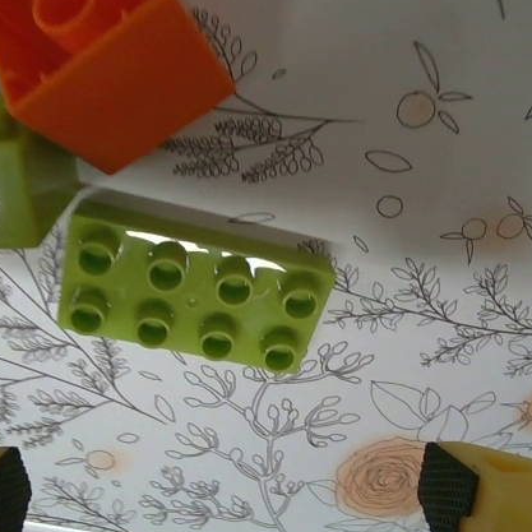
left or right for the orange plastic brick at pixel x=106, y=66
Left.
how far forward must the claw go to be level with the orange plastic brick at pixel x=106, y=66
~1.5 cm.
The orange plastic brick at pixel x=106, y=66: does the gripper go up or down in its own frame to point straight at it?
Up.
